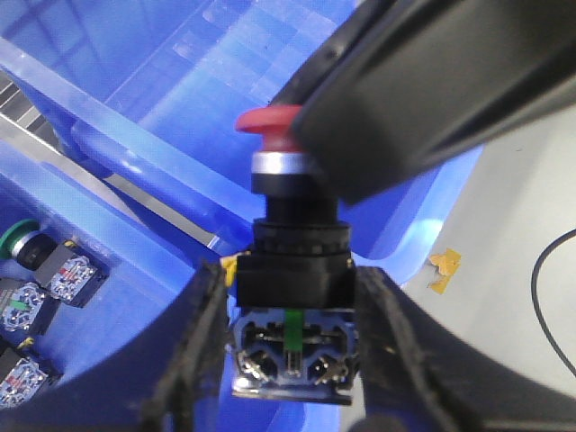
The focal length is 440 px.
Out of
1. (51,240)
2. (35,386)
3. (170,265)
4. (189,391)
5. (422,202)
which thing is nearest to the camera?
(189,391)

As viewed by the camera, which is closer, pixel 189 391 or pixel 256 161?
pixel 189 391

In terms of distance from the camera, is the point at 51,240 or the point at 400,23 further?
the point at 51,240

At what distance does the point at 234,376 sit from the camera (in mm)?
129

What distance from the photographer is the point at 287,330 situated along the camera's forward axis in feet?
0.402

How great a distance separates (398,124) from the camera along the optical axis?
8.4cm

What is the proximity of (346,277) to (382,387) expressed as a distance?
0.032 meters

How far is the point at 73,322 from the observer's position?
35.7cm

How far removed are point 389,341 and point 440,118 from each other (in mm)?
46

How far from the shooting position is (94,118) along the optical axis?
25.0cm

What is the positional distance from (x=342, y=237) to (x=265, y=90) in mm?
358

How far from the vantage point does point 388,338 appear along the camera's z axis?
91 mm

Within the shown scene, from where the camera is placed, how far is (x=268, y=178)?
0.118 meters

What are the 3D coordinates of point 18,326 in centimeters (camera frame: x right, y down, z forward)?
(-20.1, 9.7, 33.0)

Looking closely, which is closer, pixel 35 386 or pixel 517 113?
pixel 517 113

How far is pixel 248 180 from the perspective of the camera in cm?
41.6

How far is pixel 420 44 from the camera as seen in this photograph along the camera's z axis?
0.268 ft

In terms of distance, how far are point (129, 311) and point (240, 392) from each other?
0.875 feet

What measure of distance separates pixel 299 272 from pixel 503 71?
0.219ft

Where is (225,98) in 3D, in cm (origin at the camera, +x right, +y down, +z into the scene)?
(-6.5, -9.9, 45.0)

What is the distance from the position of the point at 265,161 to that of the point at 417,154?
0.046 meters

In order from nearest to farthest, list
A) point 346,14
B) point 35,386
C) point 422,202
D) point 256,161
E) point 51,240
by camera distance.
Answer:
point 256,161, point 422,202, point 35,386, point 51,240, point 346,14

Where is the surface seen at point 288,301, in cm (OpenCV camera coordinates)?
(0.0, 2.8, 11.9)
